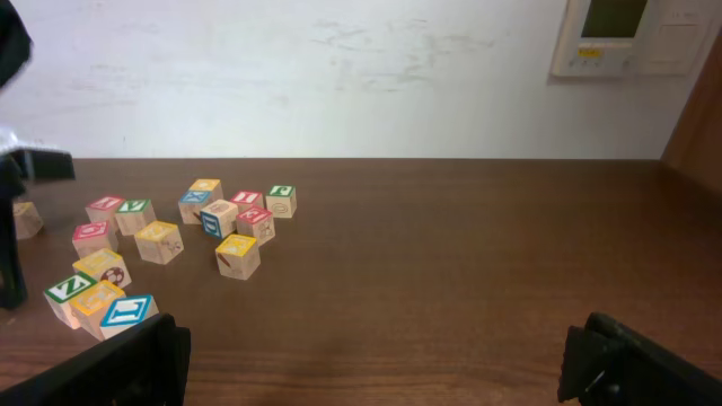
[request] For the log: distance between the spot at x=213, y=33 and the spot at x=178, y=118? Measure in centimetres.
[reply] 14.9 cm
[request] Between the spot at x=537, y=60 and the spot at x=709, y=162, how far is it? Measure in centimetres.
[reply] 31.5 cm
[request] For this image, is the camera closer to the spot at x=21, y=155 or not, when compared with the spot at x=178, y=118? Return a boolean.
[reply] true
[request] The spot at x=709, y=162 is how far from the camera? Measure in centimetres.
[reply] 56.8 cm
[request] What distance separates the spot at x=187, y=222 from the spot at x=21, y=155? Measure in centimetres.
[reply] 18.2 cm
[request] Tell which is farther away: the spot at x=28, y=124 or the spot at x=187, y=222.
[reply] the spot at x=28, y=124
[request] For this image, determine the depth of the spot at x=213, y=33. Measure in centimetres.
[reply] 52.5 cm
[request] Tell me the distance between the camera and the spot at x=537, y=60. Measure in centimetres.
[reply] 55.9 cm
